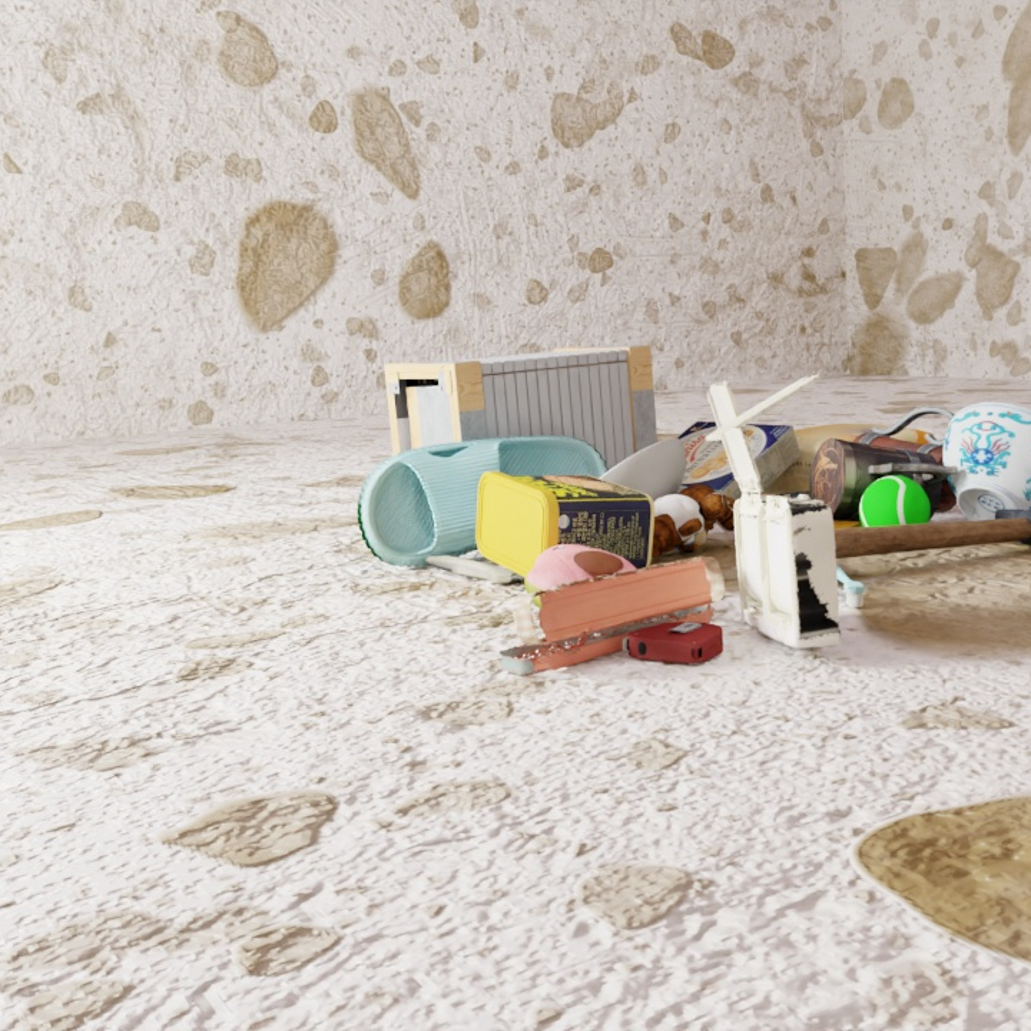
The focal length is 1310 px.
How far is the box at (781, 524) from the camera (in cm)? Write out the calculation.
Edges: (769, 395), (800, 648)
True size ~ 17.3 cm
Apparent size = sqrt((800 - 769)**2 + (648 - 395)**2) = 255 px
Depth = focal length * true size / apparent size = 1310 * 17.3 / 255 = 88.9 cm
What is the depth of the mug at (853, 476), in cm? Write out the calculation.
Edges: (809, 479), (947, 477)
True size ~ 13.5 cm
Apparent size = sqrt((947 - 809)**2 + (479 - 477)**2) = 138 px
Depth = focal length * true size / apparent size = 1310 * 13.5 / 138 = 128.2 cm
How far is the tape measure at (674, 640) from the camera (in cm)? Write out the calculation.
Edges: (625, 643), (722, 643)
True size ~ 6.5 cm
Apparent size = 722 - 625 = 97 px
Depth = focal length * true size / apparent size = 1310 * 6.5 / 97 = 87.8 cm
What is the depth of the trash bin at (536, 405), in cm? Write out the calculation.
Edges: (388, 417), (655, 403)
True size ~ 28.6 cm
Apparent size = sqrt((655 - 388)**2 + (417 - 403)**2) = 267 px
Depth = focal length * true size / apparent size = 1310 * 28.6 / 267 = 140.3 cm
